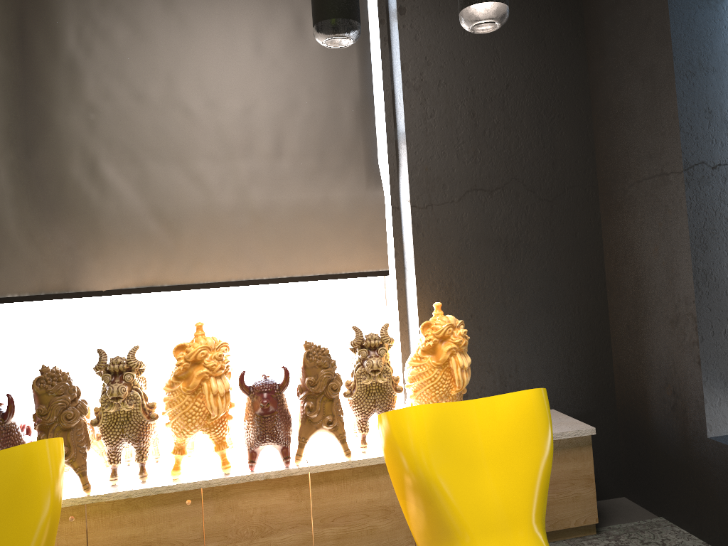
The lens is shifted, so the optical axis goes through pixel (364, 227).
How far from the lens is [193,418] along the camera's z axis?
8.50 ft

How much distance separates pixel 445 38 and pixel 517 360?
1781mm

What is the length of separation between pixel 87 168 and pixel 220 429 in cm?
149

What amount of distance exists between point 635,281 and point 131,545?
2.66 metres

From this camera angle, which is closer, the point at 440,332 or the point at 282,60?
the point at 440,332

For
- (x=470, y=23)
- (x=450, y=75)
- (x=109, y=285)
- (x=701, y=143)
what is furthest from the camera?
(x=470, y=23)

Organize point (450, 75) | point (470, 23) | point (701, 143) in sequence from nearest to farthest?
point (701, 143) < point (450, 75) < point (470, 23)

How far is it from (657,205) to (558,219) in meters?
0.55

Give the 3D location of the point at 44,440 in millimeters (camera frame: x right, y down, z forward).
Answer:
(-1027, 685, 2022)

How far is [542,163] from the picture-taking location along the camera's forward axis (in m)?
3.49

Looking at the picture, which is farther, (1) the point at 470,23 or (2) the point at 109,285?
(1) the point at 470,23

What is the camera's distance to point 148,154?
10.7 feet

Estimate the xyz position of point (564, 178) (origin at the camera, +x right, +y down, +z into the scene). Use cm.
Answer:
(112, -28, 351)

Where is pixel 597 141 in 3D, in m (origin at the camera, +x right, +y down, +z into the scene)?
(1.31, -0.48, 3.53)

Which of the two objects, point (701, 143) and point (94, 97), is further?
point (94, 97)

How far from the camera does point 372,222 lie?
349cm

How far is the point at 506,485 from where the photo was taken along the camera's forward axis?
2173mm

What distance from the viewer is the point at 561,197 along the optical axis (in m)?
3.50

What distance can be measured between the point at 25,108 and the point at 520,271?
270 centimetres

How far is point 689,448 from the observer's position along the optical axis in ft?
9.65

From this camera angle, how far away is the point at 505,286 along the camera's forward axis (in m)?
3.40

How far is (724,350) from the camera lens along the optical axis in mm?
2873

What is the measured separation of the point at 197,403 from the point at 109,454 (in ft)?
1.43
